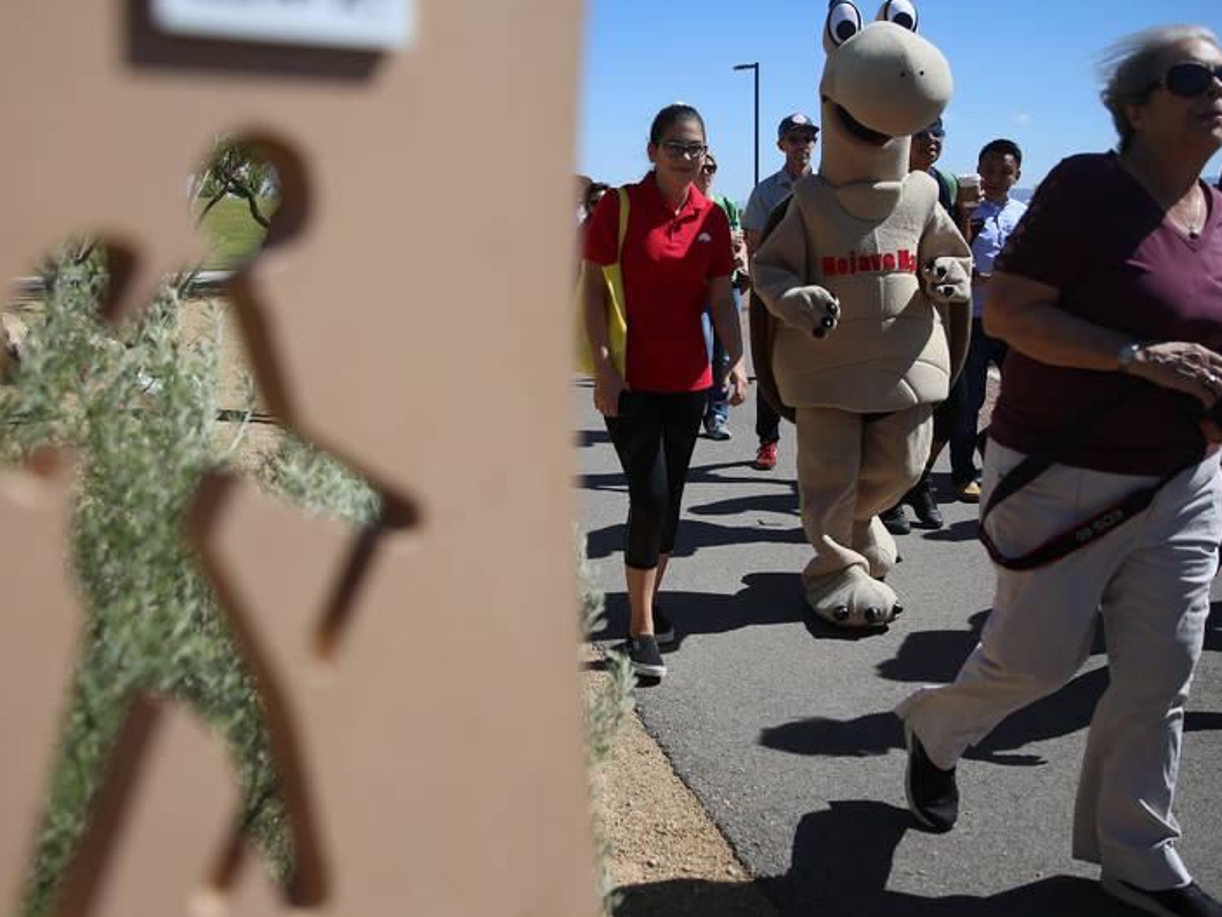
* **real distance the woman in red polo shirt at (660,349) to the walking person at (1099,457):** 125 cm
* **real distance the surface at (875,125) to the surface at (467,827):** 257 cm
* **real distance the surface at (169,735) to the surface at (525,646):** 45 cm
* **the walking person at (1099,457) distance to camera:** 259 cm
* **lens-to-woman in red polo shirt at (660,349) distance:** 359 cm
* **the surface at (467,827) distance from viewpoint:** 177 cm
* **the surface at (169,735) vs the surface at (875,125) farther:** the surface at (875,125)
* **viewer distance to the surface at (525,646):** 178 cm
